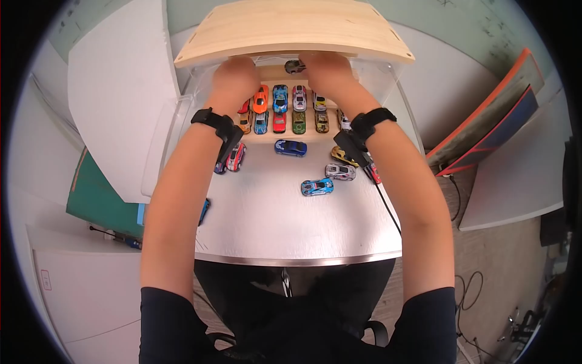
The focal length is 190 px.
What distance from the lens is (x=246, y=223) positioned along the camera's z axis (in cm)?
40.1

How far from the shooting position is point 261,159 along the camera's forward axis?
400mm

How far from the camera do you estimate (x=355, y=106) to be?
0.774 feet

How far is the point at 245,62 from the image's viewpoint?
10.89 inches

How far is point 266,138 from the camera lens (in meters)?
0.403

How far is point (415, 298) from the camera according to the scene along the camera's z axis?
156mm

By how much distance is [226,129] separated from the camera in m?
0.260

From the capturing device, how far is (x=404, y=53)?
0.559 feet

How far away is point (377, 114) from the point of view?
0.220 meters

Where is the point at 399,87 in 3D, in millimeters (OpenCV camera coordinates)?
(340, -300, 460)
